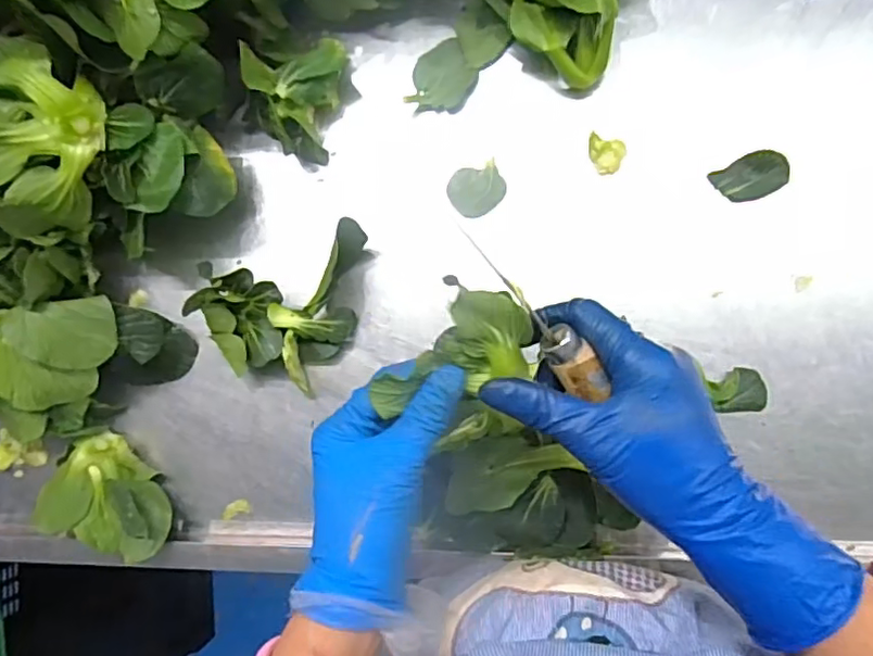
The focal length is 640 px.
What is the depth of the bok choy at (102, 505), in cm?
45.6
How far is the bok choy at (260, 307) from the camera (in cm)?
44.8
